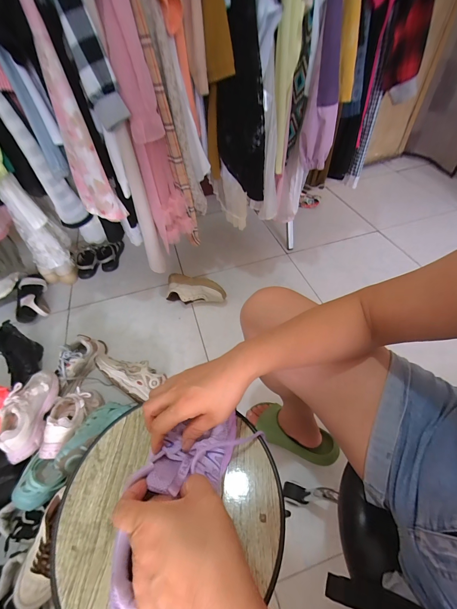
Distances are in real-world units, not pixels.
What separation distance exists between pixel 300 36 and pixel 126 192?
0.535 metres

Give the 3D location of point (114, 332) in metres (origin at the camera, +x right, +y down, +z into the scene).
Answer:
(-0.425, 0.105, 1.003)

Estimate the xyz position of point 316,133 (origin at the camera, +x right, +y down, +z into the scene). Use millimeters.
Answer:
(244, -477, 750)

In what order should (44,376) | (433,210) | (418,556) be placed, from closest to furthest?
(418,556), (44,376), (433,210)

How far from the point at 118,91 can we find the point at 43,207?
0.435m

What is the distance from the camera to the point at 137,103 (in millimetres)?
605

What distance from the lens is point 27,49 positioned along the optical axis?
55.6cm

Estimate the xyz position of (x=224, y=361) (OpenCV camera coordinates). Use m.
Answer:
(-0.005, 0.068, 0.322)

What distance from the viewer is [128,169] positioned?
2.312ft

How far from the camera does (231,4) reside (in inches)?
20.26

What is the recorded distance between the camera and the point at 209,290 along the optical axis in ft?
3.323

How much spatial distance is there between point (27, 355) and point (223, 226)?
0.866 meters

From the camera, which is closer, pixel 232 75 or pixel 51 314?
pixel 232 75

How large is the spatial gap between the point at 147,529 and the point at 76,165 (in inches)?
29.52

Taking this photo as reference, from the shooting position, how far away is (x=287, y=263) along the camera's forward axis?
3.965 feet

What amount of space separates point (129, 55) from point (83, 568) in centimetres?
85.0

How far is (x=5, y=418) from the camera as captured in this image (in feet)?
2.265

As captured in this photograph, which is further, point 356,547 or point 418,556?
point 356,547

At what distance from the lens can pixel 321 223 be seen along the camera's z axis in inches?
52.12

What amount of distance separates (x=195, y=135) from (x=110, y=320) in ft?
2.336

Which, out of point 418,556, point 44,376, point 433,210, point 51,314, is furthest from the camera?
point 433,210

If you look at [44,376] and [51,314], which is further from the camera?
[51,314]

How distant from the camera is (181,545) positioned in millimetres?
200
